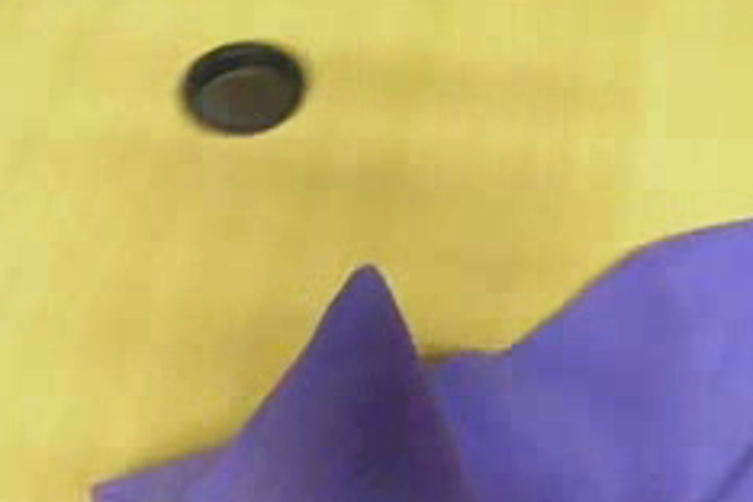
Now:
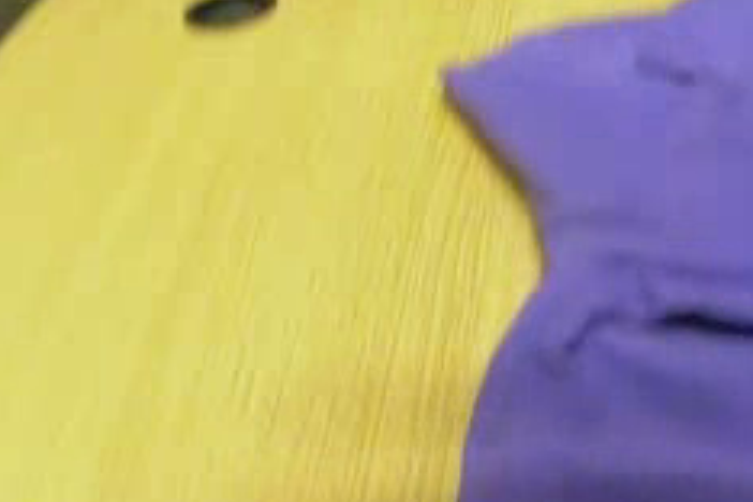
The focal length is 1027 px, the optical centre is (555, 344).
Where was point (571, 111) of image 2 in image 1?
[690, 343]
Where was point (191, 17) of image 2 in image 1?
[199, 83]
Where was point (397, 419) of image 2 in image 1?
out of view
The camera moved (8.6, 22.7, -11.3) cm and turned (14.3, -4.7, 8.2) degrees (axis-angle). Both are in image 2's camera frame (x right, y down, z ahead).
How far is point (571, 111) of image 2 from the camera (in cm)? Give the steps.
Same point in image 1: (690, 343)
Lens distortion: too large to triangulate
Depth ≈ 48.9 cm
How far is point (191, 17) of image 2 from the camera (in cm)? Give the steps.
Same point in image 1: (199, 83)
Lens distortion: too large to triangulate
Depth ≈ 56.3 cm
